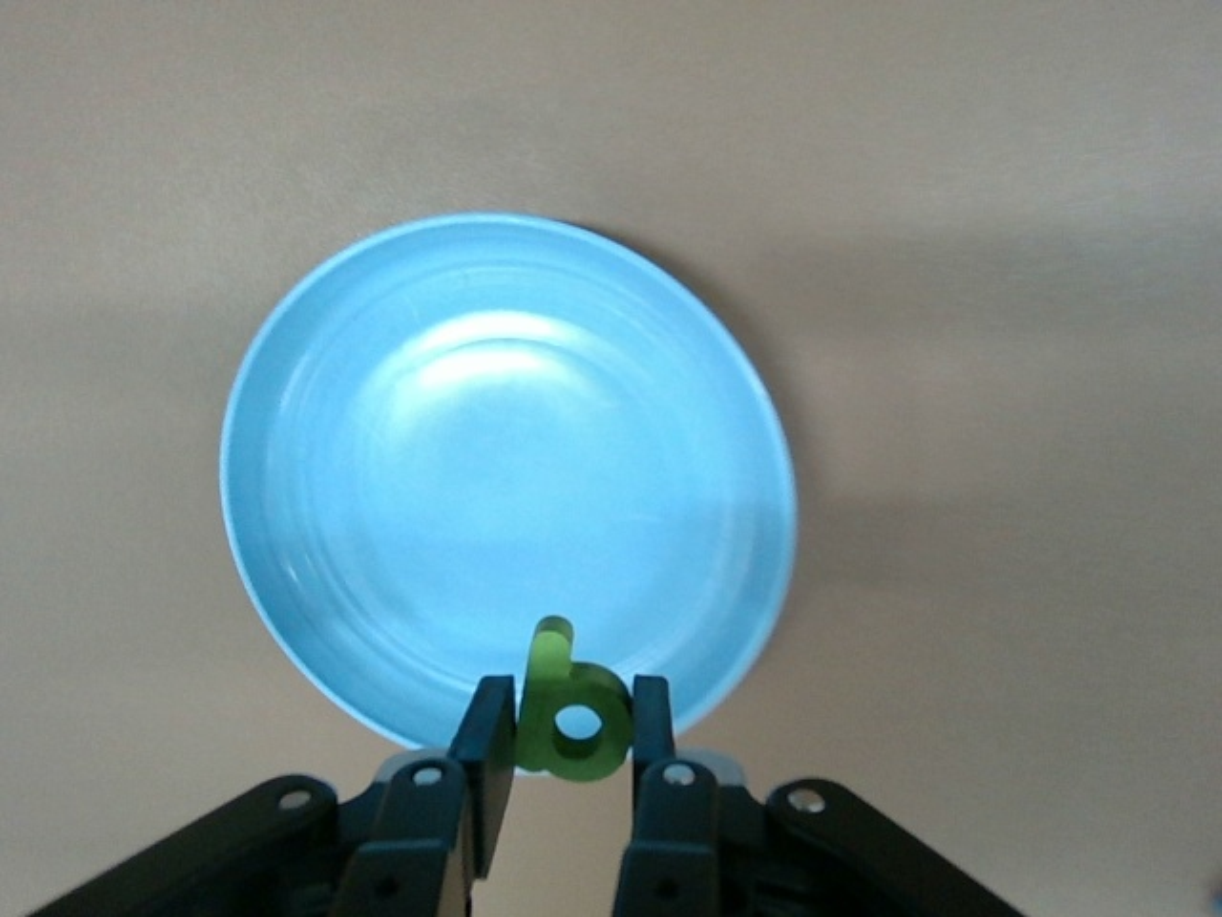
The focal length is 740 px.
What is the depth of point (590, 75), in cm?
23.7
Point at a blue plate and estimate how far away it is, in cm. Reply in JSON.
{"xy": [493, 428], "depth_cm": 26.6}
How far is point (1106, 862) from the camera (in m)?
0.292
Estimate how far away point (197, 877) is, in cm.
9.3
